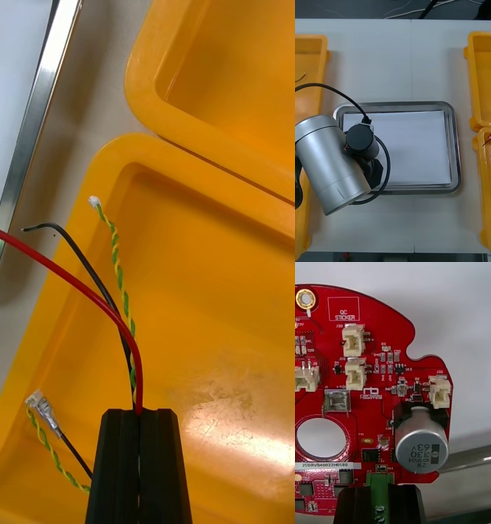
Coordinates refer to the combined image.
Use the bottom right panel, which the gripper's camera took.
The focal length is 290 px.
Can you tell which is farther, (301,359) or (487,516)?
(487,516)

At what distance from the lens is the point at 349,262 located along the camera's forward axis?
0.402 ft

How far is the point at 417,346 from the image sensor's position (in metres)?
0.142

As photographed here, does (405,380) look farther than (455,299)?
No

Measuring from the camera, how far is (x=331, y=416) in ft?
0.357

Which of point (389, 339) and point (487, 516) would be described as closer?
point (389, 339)

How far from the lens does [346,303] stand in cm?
9.0

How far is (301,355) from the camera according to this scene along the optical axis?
9.8 cm

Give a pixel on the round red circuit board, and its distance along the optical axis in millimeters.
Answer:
(323,403), 106 millimeters

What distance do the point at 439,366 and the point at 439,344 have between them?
4.3cm

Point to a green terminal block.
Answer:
(380, 480)

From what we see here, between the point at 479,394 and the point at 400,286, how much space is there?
0.071 meters

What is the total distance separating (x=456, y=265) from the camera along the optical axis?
0.415ft

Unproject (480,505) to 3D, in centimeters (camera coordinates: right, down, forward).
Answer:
(4.5, 5.7, 15.5)

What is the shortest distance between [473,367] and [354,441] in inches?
2.91

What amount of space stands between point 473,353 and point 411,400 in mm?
56

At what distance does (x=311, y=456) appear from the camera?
0.382ft

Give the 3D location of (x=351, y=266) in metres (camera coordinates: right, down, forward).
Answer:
(-0.019, -0.058, 0.123)

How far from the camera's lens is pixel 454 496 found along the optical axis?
0.159 metres
